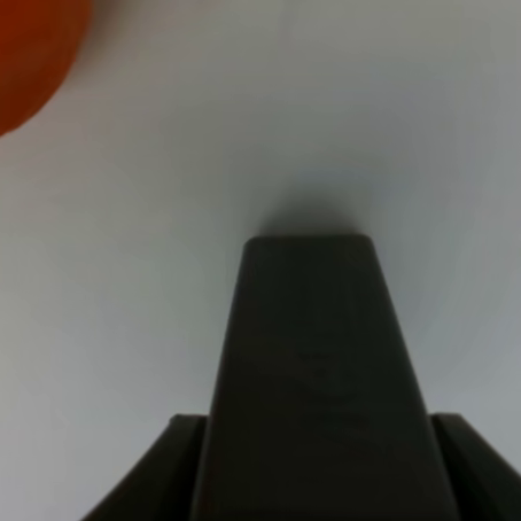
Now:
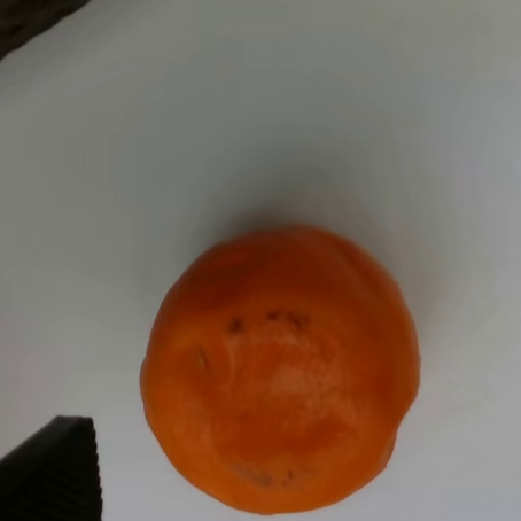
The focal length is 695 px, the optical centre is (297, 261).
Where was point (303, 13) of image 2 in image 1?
out of view
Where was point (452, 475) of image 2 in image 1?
[154, 189]
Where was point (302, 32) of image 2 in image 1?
out of view
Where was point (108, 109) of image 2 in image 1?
out of view
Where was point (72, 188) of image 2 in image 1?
out of view
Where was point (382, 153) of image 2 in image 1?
out of view
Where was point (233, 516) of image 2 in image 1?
out of view
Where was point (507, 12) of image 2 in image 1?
out of view
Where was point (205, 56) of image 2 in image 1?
out of view
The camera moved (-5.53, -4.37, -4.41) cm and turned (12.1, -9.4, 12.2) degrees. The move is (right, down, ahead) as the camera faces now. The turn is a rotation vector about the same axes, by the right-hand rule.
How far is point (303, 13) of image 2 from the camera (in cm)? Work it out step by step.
Match in image 1: out of view, so can't triangulate
Estimated depth ≈ 19.5 cm
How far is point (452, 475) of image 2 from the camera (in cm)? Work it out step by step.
Match in image 1: (154, 189)
Lens distortion: small
Without the rotation = (154, 189) rotated by (-12.1, 9.4, -12.2) degrees = (273, 355)
Parallax in x = 273 - 452 = -179 px
Pixels from centre = 273 - 297 = -24 px
Depth = (focal length * move right - pixels from centre * move ahead) / parallax = (695 * (-5.53) - (-24) * (-4.41)) / (-179) = (-3843.35 - 105.84) / (-179) = -3949.19 / (-179) = 22.1 cm
